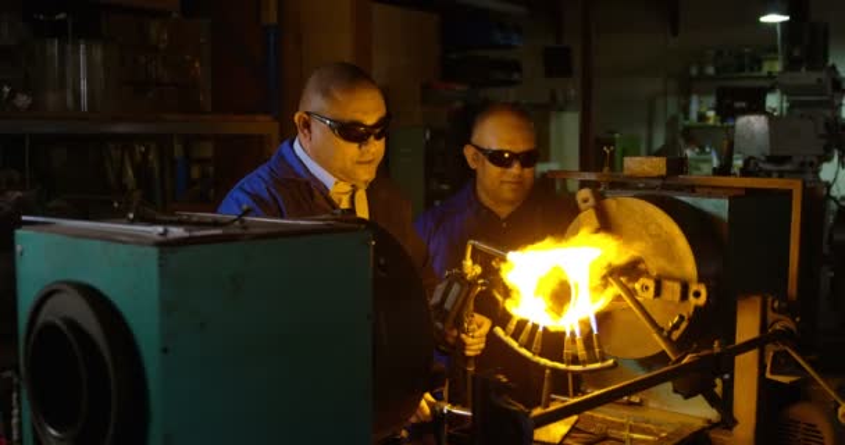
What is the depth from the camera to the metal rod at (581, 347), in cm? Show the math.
Edge pixels: (579, 335), (584, 363)
Physical span parallel to the image plane ≈ 5.2 cm
Apparent span = √((584 − 579)² + (363 − 335)²) = 28 px
Focal length ≈ 860 px
Distance from the camera = focal length × physical span ÷ apparent span = 860 × 5.2 ÷ 28 = 159.7 cm
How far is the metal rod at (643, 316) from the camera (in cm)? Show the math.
Edge pixels: (612, 275), (678, 360)
Physical span parallel to the image plane ≈ 20.7 cm
Apparent span = √((678 − 612)² + (360 − 275)²) = 108 px
Distance from the camera = focal length × physical span ÷ apparent span = 860 × 20.7 ÷ 108 = 164.8 cm
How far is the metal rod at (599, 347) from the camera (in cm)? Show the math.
Edge pixels: (593, 333), (601, 361)
Physical span parallel to the image plane ≈ 5.4 cm
Apparent span = √((601 − 593)² + (361 − 333)²) = 29 px
Distance from the camera = focal length × physical span ÷ apparent span = 860 × 5.4 ÷ 29 = 160.1 cm
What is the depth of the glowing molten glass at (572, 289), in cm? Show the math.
Edge pixels: (504, 258), (627, 258)
Physical span parallel to the image plane ≈ 23.4 cm
Apparent span = 627 − 504 = 123 px
Distance from the camera = focal length × physical span ÷ apparent span = 860 × 23.4 ÷ 123 = 163.6 cm
